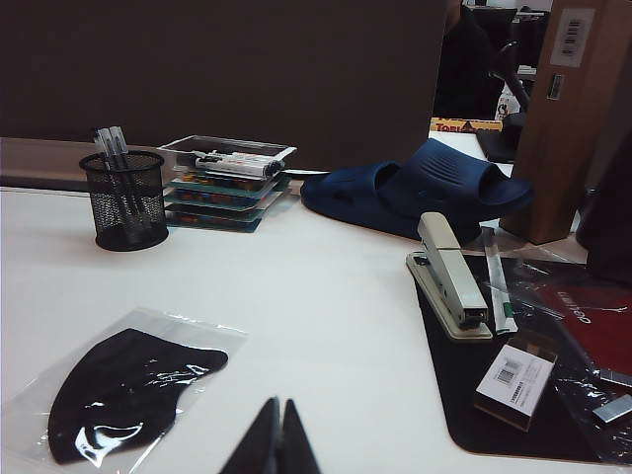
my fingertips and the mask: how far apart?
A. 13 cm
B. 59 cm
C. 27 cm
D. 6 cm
C.
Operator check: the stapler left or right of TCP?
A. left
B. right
B.
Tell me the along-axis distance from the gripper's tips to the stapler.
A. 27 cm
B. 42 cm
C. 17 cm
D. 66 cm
A.
